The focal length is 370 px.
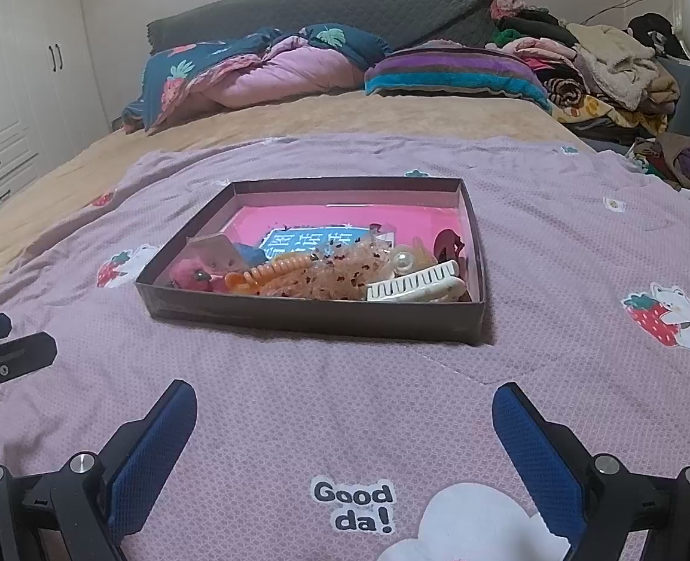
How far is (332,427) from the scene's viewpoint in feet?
0.707

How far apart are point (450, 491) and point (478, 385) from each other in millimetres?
78

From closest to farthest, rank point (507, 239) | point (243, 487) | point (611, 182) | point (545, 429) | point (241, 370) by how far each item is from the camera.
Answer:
point (545, 429) < point (243, 487) < point (241, 370) < point (507, 239) < point (611, 182)

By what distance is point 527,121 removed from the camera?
2.574 ft

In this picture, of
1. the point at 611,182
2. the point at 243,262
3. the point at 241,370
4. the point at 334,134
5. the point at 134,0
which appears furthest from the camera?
the point at 134,0

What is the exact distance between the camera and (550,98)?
1.231m

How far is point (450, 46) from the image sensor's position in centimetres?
108.9

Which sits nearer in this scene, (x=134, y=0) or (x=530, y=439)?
(x=530, y=439)

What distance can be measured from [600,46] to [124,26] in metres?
2.999

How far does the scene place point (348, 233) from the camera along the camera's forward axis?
39.9 cm

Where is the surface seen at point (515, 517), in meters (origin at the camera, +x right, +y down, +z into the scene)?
(0.092, 0.127, 0.152)

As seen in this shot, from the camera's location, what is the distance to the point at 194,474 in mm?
190

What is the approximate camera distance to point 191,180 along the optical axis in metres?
0.582

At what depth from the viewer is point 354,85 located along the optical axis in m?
1.268

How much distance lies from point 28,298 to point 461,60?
1302 mm

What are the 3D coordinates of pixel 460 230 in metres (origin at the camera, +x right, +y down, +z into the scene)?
(0.128, -0.056, 0.392)

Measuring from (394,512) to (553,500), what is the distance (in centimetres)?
12.9

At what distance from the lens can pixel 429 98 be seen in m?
1.034

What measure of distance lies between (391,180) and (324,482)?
0.352 m

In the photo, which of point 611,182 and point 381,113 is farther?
point 381,113

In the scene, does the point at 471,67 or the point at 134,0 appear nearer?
the point at 471,67

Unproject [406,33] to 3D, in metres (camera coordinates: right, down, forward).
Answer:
(0.338, -1.350, 1.656)

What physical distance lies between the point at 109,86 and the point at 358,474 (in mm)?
3167
